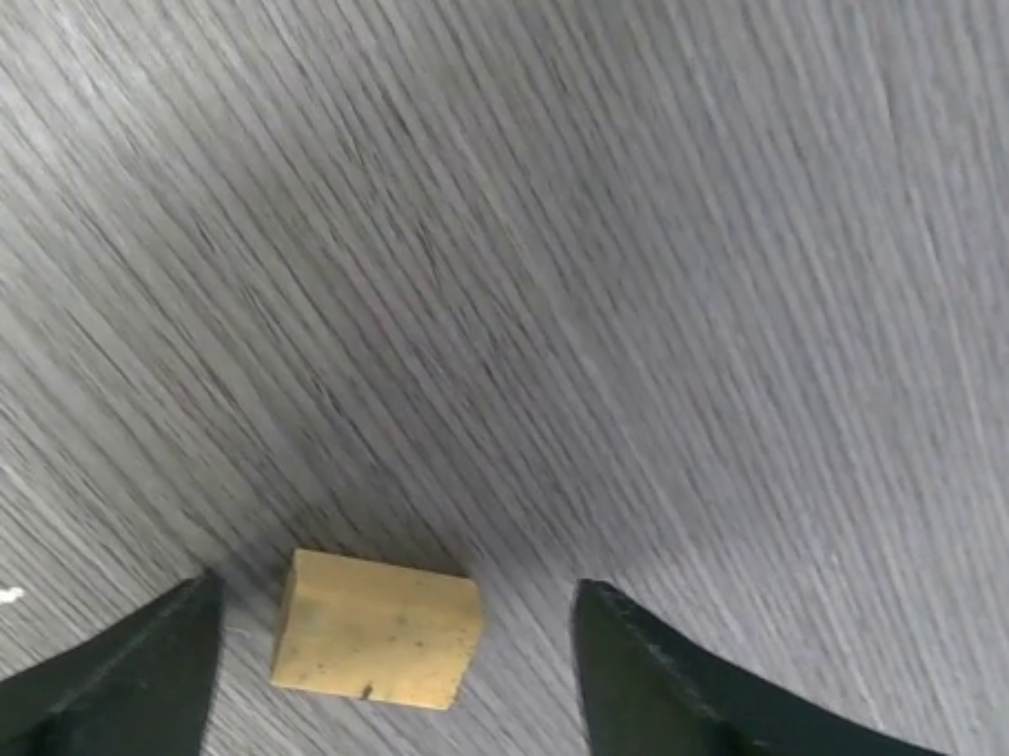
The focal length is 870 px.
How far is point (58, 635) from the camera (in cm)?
15.4
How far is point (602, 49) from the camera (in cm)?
11.3
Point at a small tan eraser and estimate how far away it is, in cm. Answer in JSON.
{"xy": [375, 632], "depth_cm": 14.3}
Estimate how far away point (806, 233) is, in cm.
12.9
